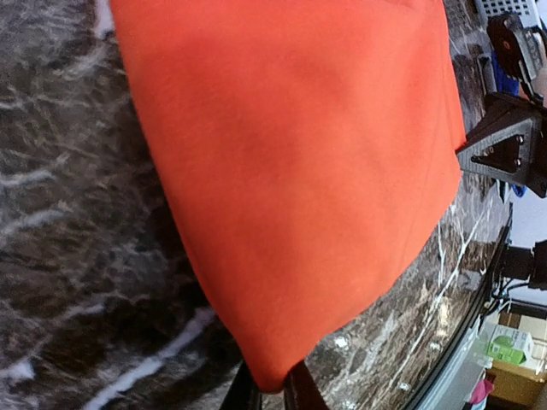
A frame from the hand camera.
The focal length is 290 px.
**Tell me the distance between the camera and the spot at pixel column 108, row 307. [inches] Round it.**
Measured from the camera, the spot at pixel column 108, row 307 is 3 inches away.

**Distance of the spot at pixel column 167, row 20 from the lens? [inches] Round it.**
From where the picture was taken, the spot at pixel column 167, row 20 is about 3 inches away.

**Does the spot at pixel column 341, row 14 lie beyond 9 inches of the camera? Yes or no?**
No

**Of the two, the spot at pixel column 483, row 304 and the spot at pixel column 292, row 313, which one is farther back?**
Comparing the spot at pixel column 483, row 304 with the spot at pixel column 292, row 313, the object at greater depth is the spot at pixel column 483, row 304.

**what depth is the spot at pixel column 145, row 235 at
[inches] Round it.**
Relative to the camera, the spot at pixel column 145, row 235 sits at a depth of 3 inches.

**What's the distance between the spot at pixel column 167, row 20 and the spot at pixel column 341, row 14? [inches] Round it.**
The segment joining the spot at pixel column 167, row 20 and the spot at pixel column 341, row 14 has a length of 3 inches.

**Guess how far the spot at pixel column 152, row 366 is from the lens. [inches] Round it.**
The spot at pixel column 152, row 366 has a depth from the camera of 3 inches.

**How far apart are the spot at pixel column 483, row 304 and the spot at pixel column 152, row 366 in real space, point to point? [inches] Round it.**
The actual distance between the spot at pixel column 483, row 304 and the spot at pixel column 152, row 366 is close to 21 inches.

